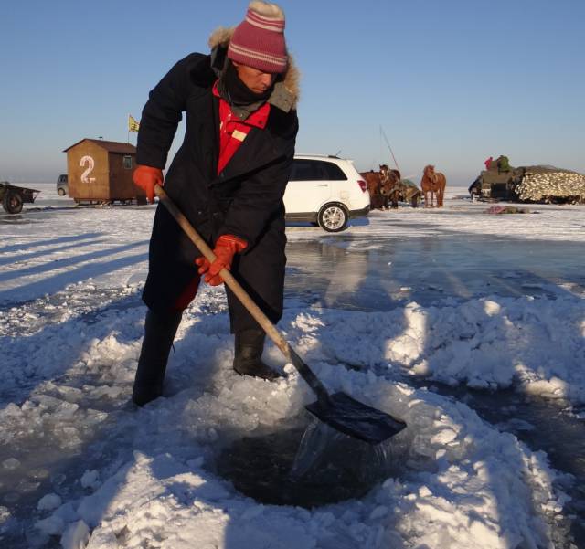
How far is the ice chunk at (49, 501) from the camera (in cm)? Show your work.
Edge pixels: (36, 507), (62, 500)
Real size ≈ 9.3 cm
Apparent size = √((62 - 36)² + (507 - 500)²) = 27 px
Focal length ≈ 570 px
Distance = focal length × real size / apparent size = 570 × 9.3 / 27 = 196.3 cm
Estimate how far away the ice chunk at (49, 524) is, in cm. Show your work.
Edge pixels: (35, 524), (64, 524)
Real size ≈ 9.7 cm
Apparent size = 64 - 35 = 29 px
Distance = focal length × real size / apparent size = 570 × 9.7 / 29 = 190.7 cm
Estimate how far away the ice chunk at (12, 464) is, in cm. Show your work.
Edge pixels: (1, 464), (20, 464)
Real size ≈ 7.7 cm
Apparent size = 20 - 1 = 19 px
Distance = focal length × real size / apparent size = 570 × 7.7 / 19 = 231.0 cm
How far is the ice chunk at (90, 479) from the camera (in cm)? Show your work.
Edge pixels: (80, 479), (99, 479)
Real size ≈ 7.4 cm
Apparent size = 99 - 80 = 19 px
Distance = focal length × real size / apparent size = 570 × 7.4 / 19 = 222.0 cm
